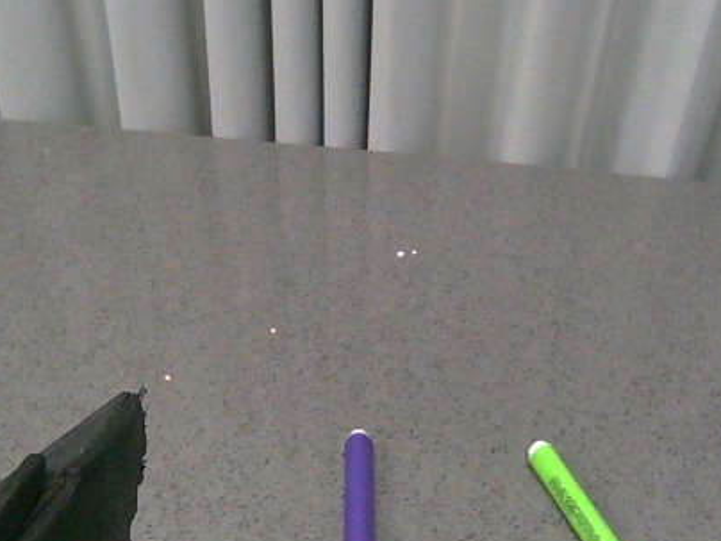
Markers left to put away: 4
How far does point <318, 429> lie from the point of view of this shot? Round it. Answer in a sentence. It's roughly 40 cm from the lens.
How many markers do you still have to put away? I still have 4 markers to put away.
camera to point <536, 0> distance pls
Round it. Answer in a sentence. It's about 62 cm away.
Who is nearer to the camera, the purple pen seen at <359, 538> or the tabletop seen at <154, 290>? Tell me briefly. Should be the purple pen.
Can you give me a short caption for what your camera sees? Two markers on a speckled grey surface
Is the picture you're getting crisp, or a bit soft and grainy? It's a bit soft and grainy.
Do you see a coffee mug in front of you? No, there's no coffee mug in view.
